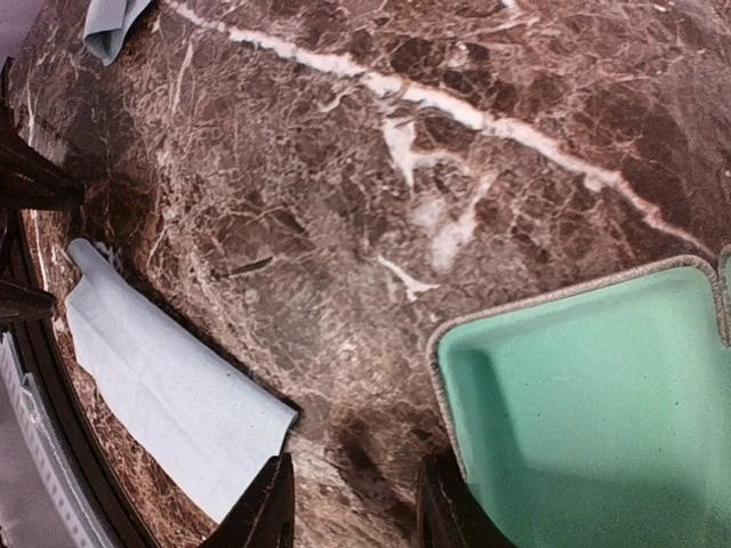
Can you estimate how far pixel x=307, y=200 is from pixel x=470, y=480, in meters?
That's roughly 0.087 meters.
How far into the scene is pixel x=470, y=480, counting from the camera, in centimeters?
It's about 8.0 centimeters away.
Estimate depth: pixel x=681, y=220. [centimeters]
About 7.1 centimeters.
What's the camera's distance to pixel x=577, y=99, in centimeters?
Maybe 8.2 centimeters.
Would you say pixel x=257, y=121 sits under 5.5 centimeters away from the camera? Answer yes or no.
no
